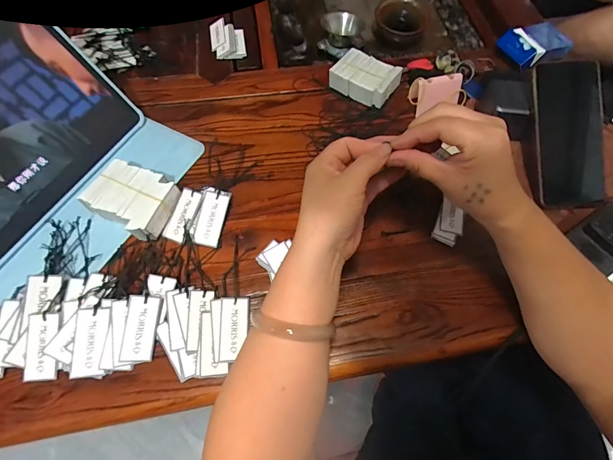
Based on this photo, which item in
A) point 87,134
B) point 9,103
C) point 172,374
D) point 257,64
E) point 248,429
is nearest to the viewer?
point 248,429

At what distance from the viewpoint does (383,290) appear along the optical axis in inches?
13.57

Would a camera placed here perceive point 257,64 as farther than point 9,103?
Yes

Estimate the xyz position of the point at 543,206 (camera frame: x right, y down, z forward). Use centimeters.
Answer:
(26.7, -2.7, 36.6)

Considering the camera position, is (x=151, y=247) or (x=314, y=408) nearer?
(x=314, y=408)

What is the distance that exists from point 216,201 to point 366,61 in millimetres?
280

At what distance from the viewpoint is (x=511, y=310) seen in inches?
12.70

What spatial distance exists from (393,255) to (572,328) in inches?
6.61

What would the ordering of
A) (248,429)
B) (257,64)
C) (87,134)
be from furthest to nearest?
(257,64), (87,134), (248,429)

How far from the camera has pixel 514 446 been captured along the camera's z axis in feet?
1.29

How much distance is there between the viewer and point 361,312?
33.6 cm

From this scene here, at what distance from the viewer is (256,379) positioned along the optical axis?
0.861ft

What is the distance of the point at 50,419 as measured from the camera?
12.07 inches

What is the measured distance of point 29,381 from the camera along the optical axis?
31.6 cm

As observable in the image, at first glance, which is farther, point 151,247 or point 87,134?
point 87,134

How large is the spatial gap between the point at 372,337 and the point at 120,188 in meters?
0.30

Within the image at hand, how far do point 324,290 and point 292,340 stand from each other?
45mm

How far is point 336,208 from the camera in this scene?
0.27m

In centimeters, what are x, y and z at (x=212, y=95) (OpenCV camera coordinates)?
(-12.4, -18.2, 47.6)

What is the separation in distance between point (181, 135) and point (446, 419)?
50.4 cm

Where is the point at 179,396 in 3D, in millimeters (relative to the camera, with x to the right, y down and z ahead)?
(-109, 144, 309)

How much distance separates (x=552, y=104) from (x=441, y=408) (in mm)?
414

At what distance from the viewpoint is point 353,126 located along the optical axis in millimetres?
439
